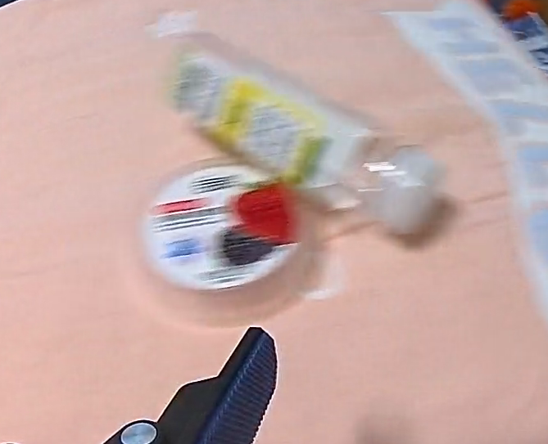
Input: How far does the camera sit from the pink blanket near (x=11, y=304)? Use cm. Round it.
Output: About 24 cm.
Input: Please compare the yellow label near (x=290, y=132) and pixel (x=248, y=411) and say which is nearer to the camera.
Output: Pixel (x=248, y=411).
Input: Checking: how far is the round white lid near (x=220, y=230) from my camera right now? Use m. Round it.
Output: About 0.24 m.
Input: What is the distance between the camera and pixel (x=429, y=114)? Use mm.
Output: About 313 mm.
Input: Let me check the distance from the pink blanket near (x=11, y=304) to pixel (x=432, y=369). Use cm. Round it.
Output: About 21 cm.
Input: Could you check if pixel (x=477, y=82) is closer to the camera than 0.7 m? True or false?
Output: True.
